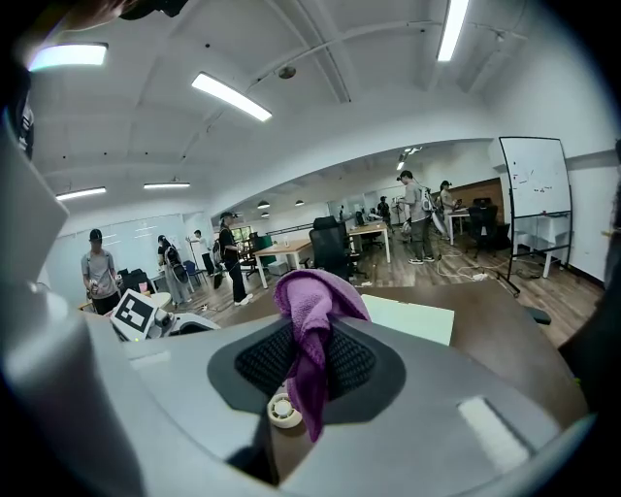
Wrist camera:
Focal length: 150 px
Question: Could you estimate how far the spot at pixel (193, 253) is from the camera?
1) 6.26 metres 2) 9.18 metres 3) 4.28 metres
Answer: 3

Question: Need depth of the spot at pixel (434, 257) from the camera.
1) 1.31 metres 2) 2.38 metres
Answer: 2

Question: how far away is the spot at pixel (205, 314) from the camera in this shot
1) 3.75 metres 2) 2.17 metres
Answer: 2

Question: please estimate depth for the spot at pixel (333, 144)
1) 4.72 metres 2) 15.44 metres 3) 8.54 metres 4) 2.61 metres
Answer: 4

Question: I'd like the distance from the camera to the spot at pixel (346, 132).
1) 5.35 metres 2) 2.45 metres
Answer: 2

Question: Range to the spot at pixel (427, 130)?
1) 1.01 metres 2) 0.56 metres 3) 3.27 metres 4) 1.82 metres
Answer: 4

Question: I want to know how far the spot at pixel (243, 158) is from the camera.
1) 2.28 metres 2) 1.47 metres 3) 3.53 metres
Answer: 3

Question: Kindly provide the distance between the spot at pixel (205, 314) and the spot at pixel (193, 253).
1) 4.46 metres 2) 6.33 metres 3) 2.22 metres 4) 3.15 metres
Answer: 4

